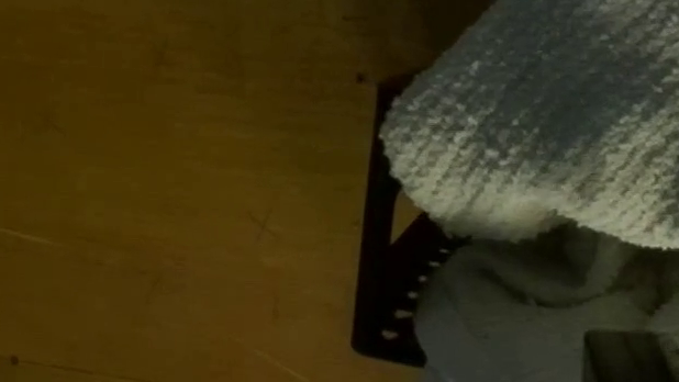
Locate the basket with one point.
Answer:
(374,293)

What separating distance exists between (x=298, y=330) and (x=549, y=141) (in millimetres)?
232

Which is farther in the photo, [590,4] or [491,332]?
[491,332]

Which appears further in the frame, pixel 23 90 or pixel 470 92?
pixel 23 90

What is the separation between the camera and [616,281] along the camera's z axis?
0.204 m

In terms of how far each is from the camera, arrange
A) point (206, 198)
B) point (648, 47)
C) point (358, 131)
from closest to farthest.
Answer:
point (648, 47)
point (358, 131)
point (206, 198)

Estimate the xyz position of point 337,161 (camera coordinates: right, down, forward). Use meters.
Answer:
(0.000, -0.013, 0.365)

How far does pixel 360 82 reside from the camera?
1.161 feet

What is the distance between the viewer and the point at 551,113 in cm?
18.4

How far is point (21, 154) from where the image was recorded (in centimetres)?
41.8

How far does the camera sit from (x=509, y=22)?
190 millimetres

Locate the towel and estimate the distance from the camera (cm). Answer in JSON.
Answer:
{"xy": [650, 115], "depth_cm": 17.6}

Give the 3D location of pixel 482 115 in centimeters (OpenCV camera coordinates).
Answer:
(3.4, -1.8, 19.1)

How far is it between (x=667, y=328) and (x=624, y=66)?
2.59 inches

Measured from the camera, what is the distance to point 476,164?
7.65 inches

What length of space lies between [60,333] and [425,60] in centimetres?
23.8

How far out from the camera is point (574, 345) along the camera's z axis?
196mm

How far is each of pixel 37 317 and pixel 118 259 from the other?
61 millimetres

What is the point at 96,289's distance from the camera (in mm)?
423
